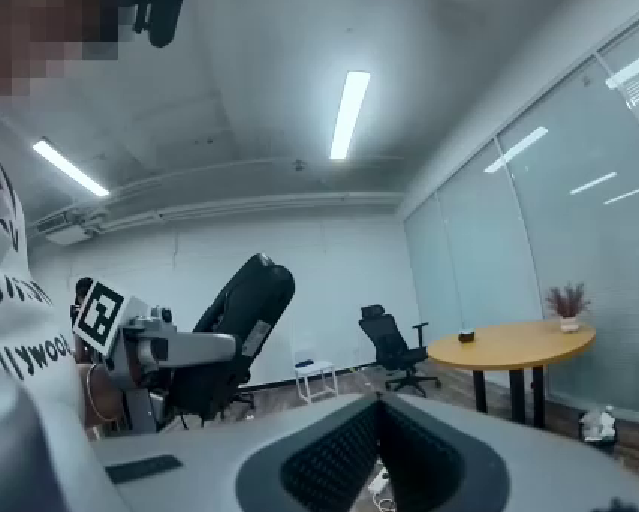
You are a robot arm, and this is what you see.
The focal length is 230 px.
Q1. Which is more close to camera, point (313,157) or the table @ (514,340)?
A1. The table @ (514,340)

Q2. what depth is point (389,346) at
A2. 2.3 m

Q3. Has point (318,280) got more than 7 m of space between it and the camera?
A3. No

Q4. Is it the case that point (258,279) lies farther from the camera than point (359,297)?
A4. No

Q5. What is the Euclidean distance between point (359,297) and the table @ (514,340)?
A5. 2.6 m

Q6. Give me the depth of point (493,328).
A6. 1.2 m

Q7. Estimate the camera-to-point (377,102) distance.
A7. 2.2 m

